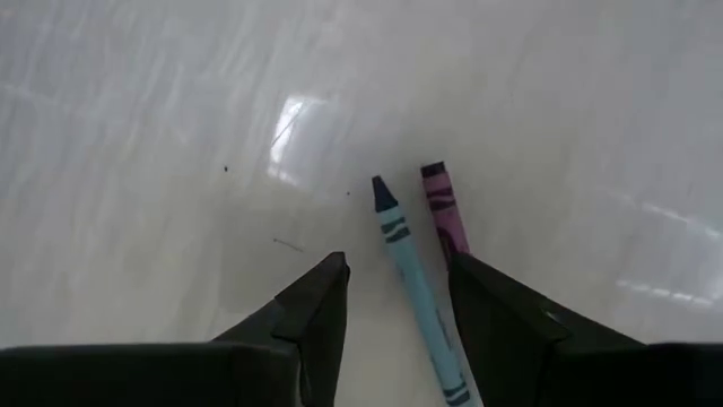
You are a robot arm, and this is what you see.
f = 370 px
Say how the jaws should travel, in their own frame, to arrive at the blue crayon at pixel (417,284).
=> right 0.3 inches, down 0.3 inches, forward 0.2 inches
